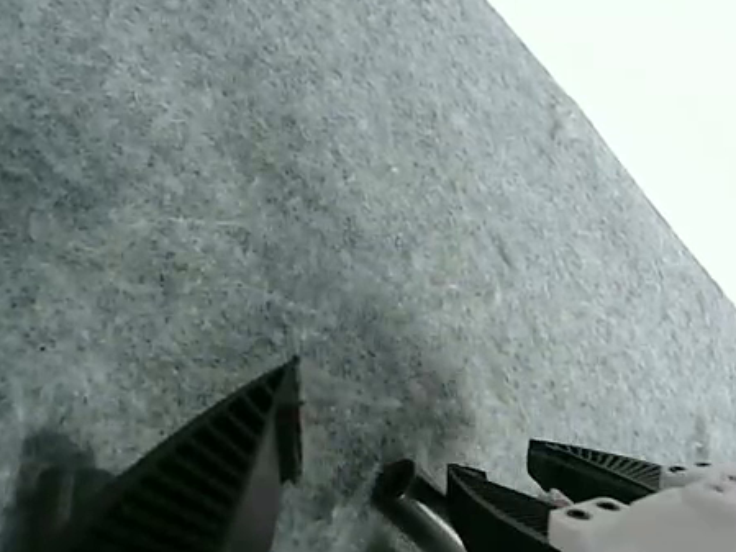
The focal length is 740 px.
Estimate depth: the surface at (141,433).
Answer:
approximately 18.5 cm
I want to know how far the surface at (81,425) is from the camera.
Answer:
approximately 17.4 cm
Between the surface at (354,179) and the surface at (76,246), which is further from where the shot was taken?
Answer:
the surface at (354,179)
So how far away from us is the surface at (600,144) in this picture?
Answer:
approximately 47.8 cm
